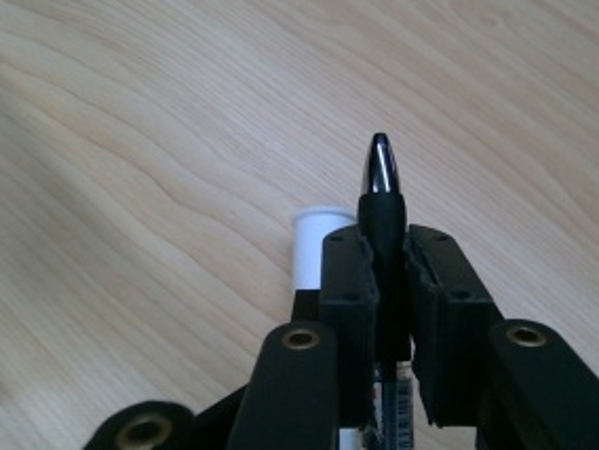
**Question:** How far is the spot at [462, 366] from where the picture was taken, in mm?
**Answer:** 72 mm

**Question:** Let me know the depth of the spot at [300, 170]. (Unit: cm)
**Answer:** 20.3 cm

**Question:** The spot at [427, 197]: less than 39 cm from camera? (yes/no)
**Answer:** yes

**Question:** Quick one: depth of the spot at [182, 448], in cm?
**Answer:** 5.6 cm

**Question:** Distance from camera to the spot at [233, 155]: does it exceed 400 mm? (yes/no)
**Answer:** no

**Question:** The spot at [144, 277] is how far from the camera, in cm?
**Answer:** 18.1 cm

